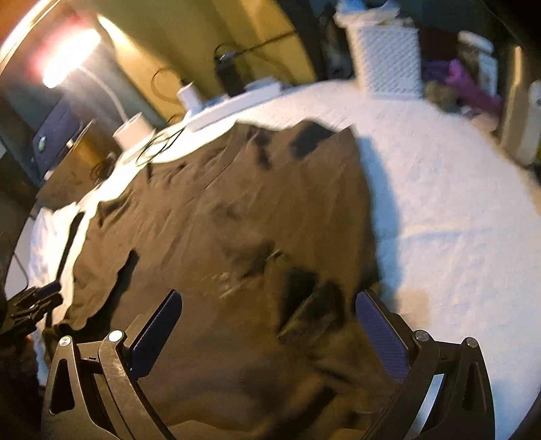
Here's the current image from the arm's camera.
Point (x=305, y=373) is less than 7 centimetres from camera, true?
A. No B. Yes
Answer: A
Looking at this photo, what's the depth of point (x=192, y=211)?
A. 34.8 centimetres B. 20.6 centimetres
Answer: B
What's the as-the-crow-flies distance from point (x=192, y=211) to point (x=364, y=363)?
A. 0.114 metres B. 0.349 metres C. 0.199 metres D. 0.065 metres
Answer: C
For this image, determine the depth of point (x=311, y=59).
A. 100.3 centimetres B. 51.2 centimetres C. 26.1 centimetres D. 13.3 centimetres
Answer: C
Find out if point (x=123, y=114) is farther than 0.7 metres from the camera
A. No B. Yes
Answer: A
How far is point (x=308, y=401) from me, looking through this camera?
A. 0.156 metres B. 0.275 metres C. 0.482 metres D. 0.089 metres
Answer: D
